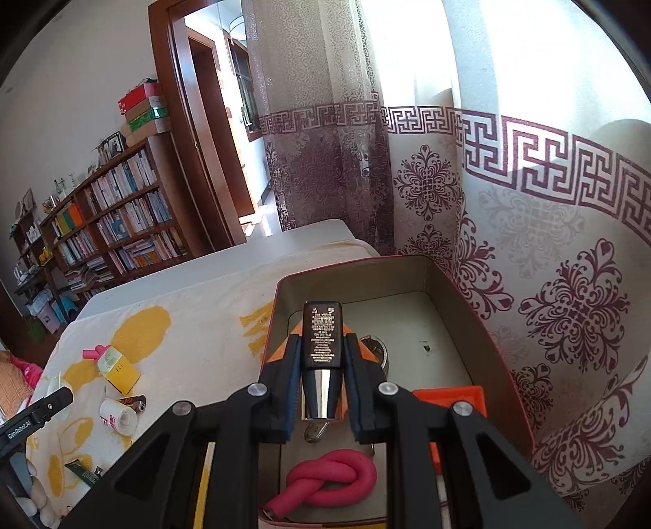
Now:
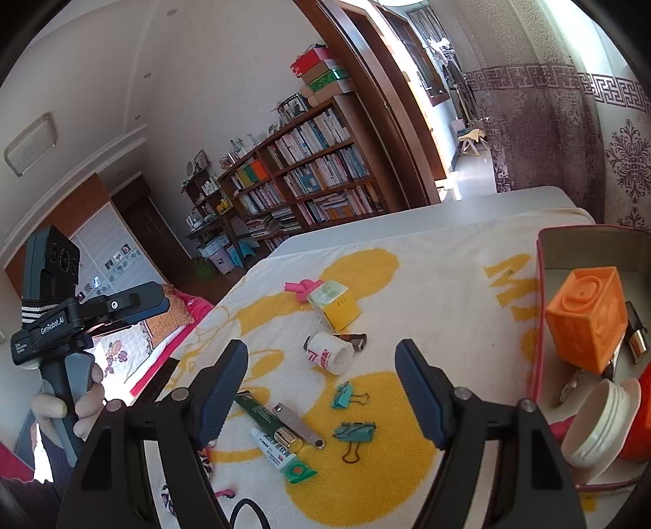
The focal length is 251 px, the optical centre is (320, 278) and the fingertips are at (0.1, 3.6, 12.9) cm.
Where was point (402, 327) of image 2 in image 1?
[171, 385]
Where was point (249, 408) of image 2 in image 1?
[80, 475]
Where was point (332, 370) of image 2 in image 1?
[122, 432]
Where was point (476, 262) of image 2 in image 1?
[234, 313]
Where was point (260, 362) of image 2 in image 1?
[78, 431]
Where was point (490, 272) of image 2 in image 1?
[246, 321]
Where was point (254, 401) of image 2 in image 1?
[83, 468]
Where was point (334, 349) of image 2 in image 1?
[117, 414]
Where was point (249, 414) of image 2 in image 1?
[82, 480]
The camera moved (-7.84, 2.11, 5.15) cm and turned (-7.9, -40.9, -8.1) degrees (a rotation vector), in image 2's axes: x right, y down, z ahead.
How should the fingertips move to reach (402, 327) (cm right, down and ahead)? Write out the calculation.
In image 1: (171, 385)
Lens distortion: too large to triangulate
Estimated depth: about 27.1 cm
Right of the camera: about 9.3 cm
Down from the camera: about 5.6 cm
From the fingertips = (right, down, depth) - fingertips = (9.3, 5.6, 27.1) - (0.1, 3.6, 12.9) = (9.2, 2.0, 14.2) cm
Would the fingertips close on that exact spot? no
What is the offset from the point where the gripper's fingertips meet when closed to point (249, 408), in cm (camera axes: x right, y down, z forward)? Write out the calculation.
In image 1: (80, 475)
Lens distortion: too large to triangulate
Estimated depth: about 24.6 cm
Right of the camera: about -8.0 cm
Down from the camera: about 14.7 cm
From the fingertips = (right, down, depth) - fingertips = (-8.0, 14.7, 24.6) - (0.1, 3.6, 12.9) = (-8.1, 11.1, 11.7) cm
Would the fingertips close on that exact spot? no
